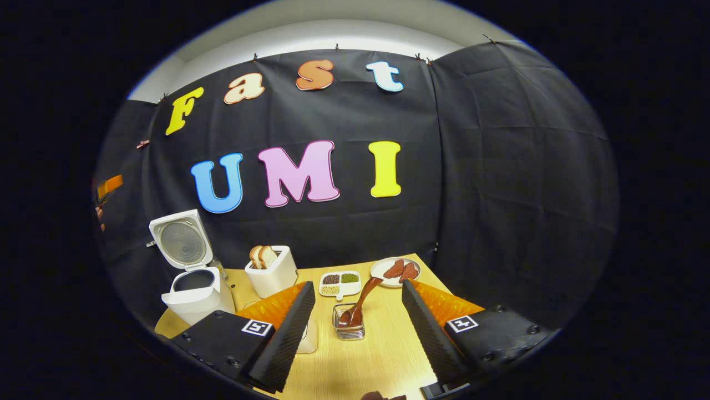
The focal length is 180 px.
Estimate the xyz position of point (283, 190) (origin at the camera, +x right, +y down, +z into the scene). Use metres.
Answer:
(-0.332, -0.067, 0.760)

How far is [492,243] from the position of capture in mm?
610

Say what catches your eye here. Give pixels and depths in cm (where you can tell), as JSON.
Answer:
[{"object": "small white divided dish", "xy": [339, 283], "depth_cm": 60.7}, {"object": "white toaster", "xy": [273, 275], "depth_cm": 48.0}, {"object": "white rice cooker", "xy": [194, 292]}, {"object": "white plate", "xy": [379, 272], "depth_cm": 64.9}, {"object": "wooden spoon", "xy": [366, 291], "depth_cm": 40.1}, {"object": "wire chopstick holder", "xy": [350, 331]}]

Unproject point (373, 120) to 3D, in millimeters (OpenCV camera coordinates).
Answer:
(87, -467, 785)

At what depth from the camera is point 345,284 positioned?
0.597m

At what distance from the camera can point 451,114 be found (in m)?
0.761

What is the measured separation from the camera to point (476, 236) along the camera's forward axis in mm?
693

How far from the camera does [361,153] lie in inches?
31.25

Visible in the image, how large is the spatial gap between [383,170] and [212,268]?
2.886 feet

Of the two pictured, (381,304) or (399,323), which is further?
(381,304)

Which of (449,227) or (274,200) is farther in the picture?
(449,227)

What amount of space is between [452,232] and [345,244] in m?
0.564

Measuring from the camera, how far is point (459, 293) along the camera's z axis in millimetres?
739

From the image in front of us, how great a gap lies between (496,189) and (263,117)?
115.1 centimetres

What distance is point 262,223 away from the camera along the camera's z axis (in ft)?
2.494

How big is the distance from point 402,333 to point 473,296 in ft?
2.006

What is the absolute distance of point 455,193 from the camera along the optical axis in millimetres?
814

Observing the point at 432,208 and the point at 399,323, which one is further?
the point at 432,208
